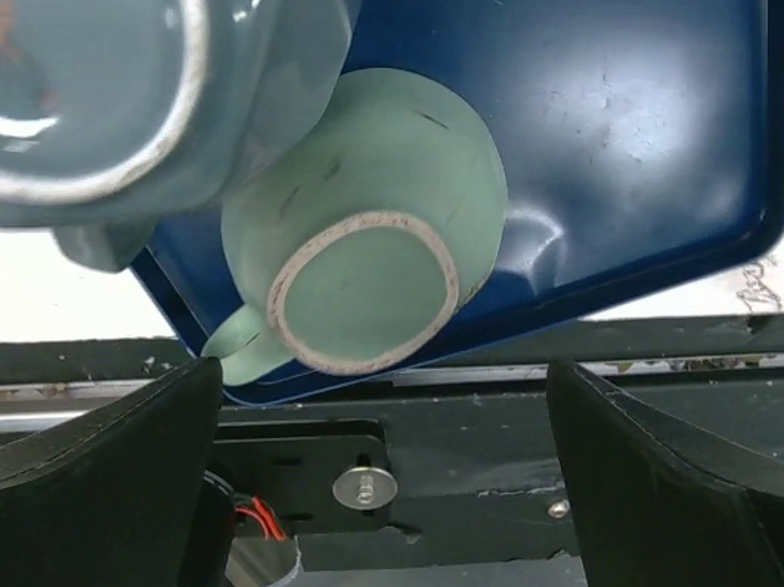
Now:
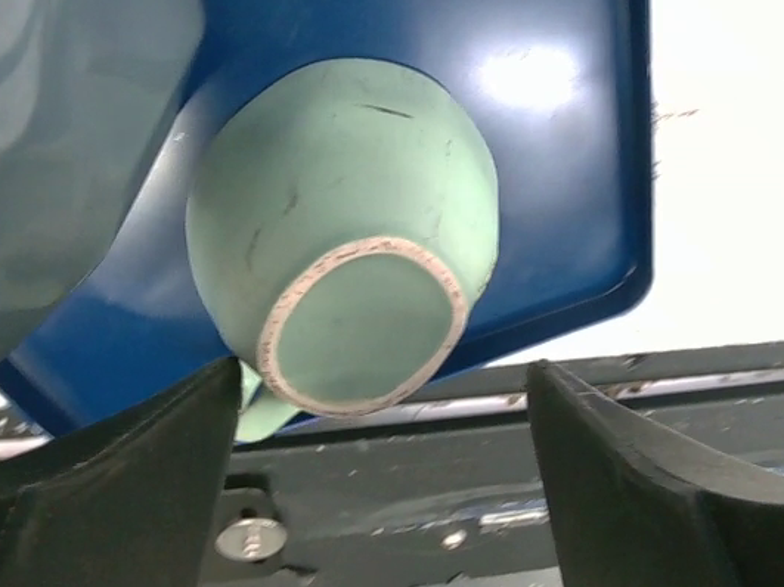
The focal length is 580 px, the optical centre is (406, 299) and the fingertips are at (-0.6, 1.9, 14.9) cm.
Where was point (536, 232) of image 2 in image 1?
[658, 188]
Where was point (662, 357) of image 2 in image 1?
out of view
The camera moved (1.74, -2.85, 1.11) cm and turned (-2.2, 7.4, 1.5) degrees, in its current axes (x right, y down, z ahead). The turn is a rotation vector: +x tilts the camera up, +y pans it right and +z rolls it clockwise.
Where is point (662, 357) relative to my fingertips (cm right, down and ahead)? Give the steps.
Match in image 1: out of view, so can't triangulate
Depth by eye ≈ 25.4 cm
Right of the camera = (x − centre x) × depth ÷ focal length = (662 − 406) × 25.4 ÷ 580 = 11.2 cm
Down from the camera = (y − centre y) × depth ÷ focal length = (357 − 299) × 25.4 ÷ 580 = 2.5 cm
Offset = (right, down, depth) − fingertips = (11.2, 2.5, 25.4) − (-0.6, 1.9, 14.9) = (11.8, 0.6, 10.5) cm
Would the fingertips close on that exact spot? no
